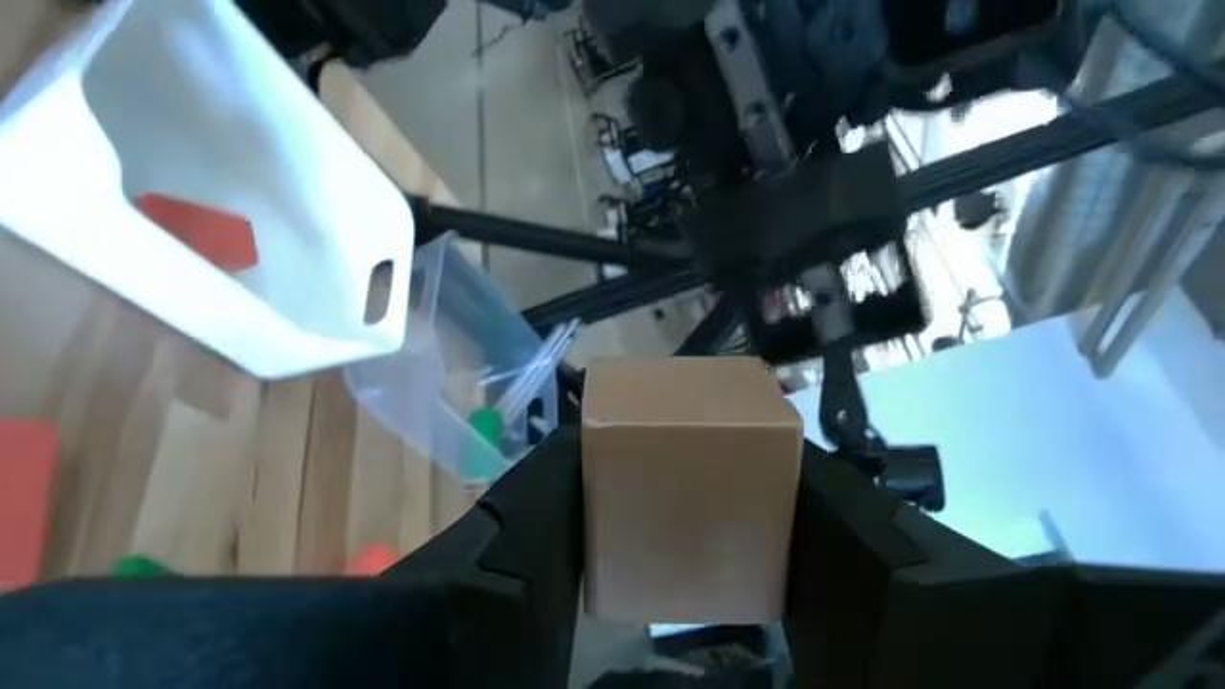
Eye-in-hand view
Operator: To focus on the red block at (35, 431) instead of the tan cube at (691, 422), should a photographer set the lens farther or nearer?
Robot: farther
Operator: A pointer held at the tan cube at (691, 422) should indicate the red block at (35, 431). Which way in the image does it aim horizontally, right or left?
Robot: left
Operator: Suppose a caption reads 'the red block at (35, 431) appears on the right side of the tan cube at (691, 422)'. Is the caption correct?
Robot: no
